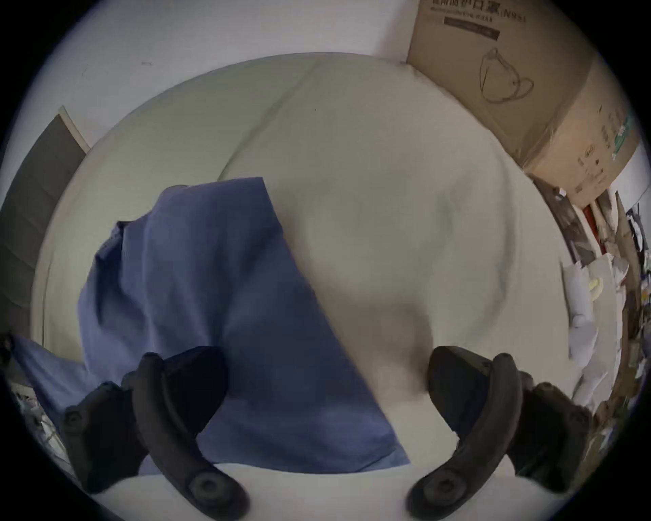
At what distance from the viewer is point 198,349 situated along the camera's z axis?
0.07 metres

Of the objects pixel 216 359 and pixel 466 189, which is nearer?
pixel 216 359

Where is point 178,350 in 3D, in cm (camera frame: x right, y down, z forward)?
(-7.7, 4.7, 7.4)

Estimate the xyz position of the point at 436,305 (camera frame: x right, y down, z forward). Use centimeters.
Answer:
(6.0, 2.4, 9.1)

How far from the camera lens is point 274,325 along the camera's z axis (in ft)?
0.27

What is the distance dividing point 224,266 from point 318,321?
5.4 centimetres

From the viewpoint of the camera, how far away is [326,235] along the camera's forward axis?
0.10 meters

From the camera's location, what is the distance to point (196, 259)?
0.08 meters

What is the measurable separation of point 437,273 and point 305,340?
0.261 feet

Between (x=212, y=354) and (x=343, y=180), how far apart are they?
0.12 meters

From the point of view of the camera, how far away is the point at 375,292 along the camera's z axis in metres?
0.09

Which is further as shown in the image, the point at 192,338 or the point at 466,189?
the point at 466,189

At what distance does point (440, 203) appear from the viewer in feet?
0.38

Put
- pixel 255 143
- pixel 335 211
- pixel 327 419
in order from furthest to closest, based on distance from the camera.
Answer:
1. pixel 255 143
2. pixel 335 211
3. pixel 327 419

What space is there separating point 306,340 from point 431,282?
0.237 feet

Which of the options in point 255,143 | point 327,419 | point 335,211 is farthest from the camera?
point 255,143

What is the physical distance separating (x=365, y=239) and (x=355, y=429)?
0.319ft

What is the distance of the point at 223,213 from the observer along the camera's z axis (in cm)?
8.8

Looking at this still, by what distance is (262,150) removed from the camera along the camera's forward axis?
0.13 meters

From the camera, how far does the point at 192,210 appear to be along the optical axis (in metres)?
0.08

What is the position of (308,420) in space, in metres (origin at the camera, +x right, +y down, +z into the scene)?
(-0.008, 0.073, 0.068)

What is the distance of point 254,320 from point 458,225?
0.14 metres

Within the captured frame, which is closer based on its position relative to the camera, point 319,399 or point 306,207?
point 319,399
